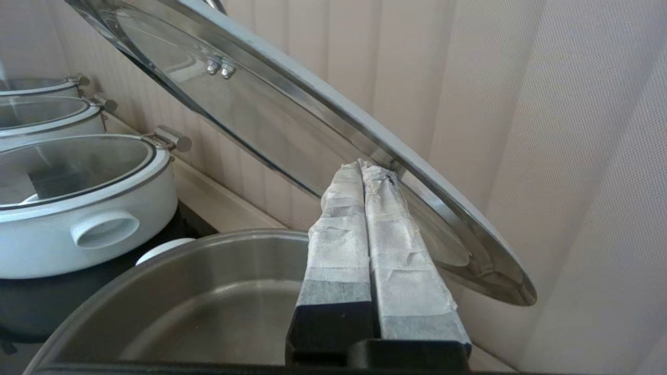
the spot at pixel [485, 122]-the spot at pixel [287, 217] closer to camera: spot at pixel [485, 122]
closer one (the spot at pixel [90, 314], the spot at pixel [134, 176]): spot at pixel [90, 314]
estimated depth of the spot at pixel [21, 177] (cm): 53.1
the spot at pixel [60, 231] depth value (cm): 43.2
